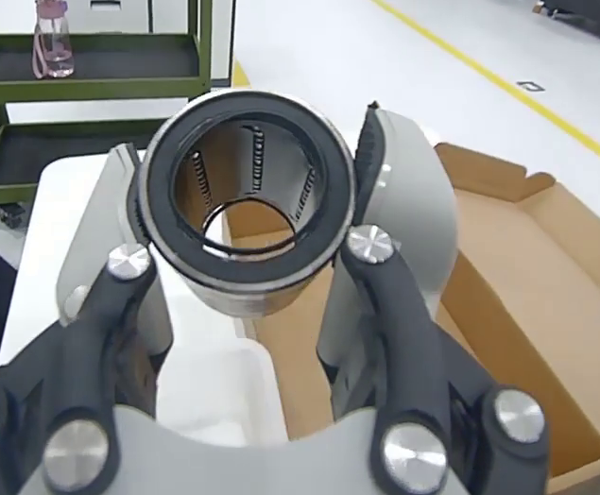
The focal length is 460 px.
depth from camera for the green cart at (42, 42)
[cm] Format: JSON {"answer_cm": 107.1}
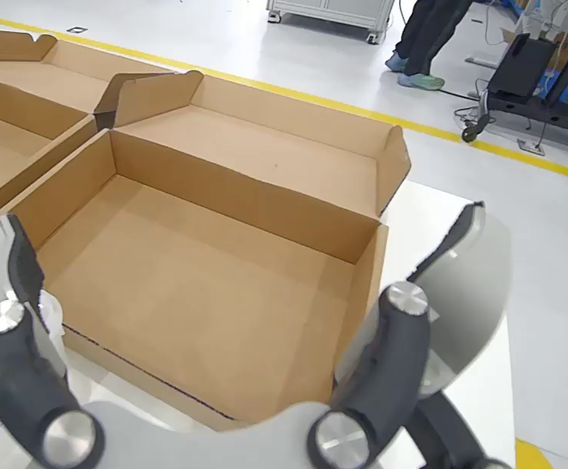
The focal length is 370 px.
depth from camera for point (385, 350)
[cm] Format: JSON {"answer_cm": 8.3}
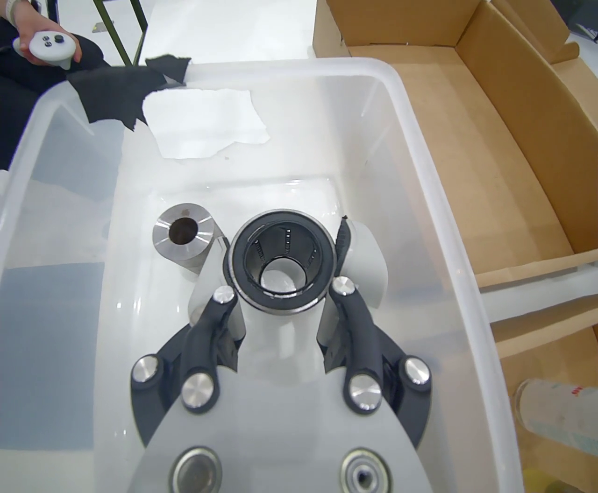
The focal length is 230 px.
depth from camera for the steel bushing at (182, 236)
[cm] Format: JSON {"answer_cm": 14.1}
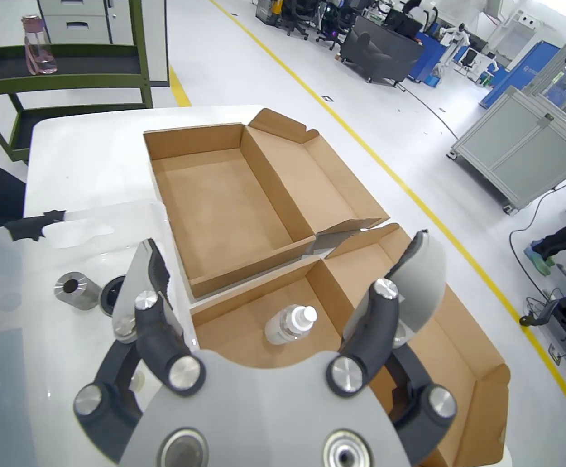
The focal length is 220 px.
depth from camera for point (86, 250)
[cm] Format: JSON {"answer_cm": 30.8}
